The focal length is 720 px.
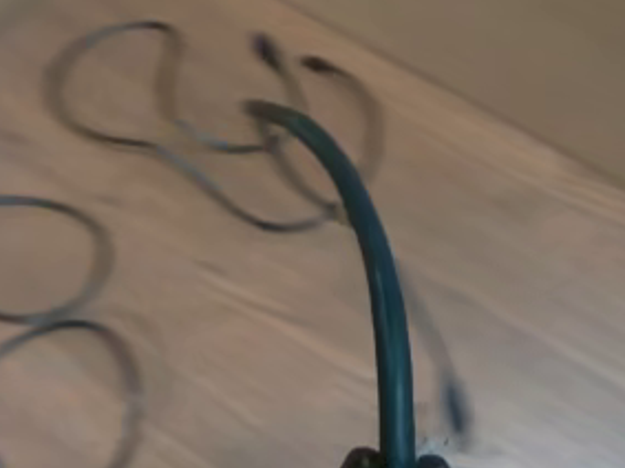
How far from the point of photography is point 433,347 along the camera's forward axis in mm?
545

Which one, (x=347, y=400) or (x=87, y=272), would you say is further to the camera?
(x=87, y=272)

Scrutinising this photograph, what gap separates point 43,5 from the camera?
2.362 ft

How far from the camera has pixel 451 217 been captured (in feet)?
1.96

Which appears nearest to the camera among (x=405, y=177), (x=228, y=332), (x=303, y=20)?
(x=228, y=332)

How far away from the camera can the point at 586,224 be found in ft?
1.93

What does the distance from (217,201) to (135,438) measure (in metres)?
0.20

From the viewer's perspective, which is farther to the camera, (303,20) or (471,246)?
(303,20)

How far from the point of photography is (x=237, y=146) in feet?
2.09

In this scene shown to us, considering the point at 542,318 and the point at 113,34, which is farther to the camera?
the point at 113,34

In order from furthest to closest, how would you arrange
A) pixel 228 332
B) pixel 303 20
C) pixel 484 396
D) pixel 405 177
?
pixel 303 20
pixel 405 177
pixel 228 332
pixel 484 396

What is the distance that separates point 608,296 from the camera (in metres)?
0.56

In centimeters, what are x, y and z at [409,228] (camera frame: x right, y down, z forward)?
(8.2, -0.5, 59.2)

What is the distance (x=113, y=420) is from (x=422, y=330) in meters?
0.23

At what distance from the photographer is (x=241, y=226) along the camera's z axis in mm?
601

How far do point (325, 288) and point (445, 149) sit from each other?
0.17 metres

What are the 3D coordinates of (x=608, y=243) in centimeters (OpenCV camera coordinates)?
(24.9, 0.8, 57.7)

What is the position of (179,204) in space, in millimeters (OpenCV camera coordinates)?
(-107, -25, 614)

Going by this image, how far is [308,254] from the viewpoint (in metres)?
0.59

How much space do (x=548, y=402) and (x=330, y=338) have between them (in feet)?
0.56

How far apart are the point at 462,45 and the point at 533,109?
8.2 centimetres

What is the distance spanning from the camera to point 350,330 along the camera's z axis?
55.6cm

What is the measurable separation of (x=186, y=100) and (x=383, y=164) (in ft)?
0.61
